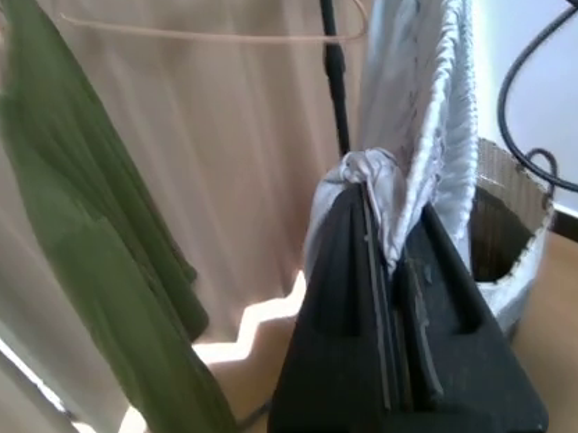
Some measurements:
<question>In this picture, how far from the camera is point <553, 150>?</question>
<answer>roughly 123.8 centimetres</answer>
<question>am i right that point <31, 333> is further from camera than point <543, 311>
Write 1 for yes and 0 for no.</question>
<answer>0</answer>
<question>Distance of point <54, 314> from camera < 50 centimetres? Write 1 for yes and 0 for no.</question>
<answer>0</answer>
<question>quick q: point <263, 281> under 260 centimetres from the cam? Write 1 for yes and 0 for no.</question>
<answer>1</answer>
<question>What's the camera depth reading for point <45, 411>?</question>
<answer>roughly 100.4 centimetres</answer>
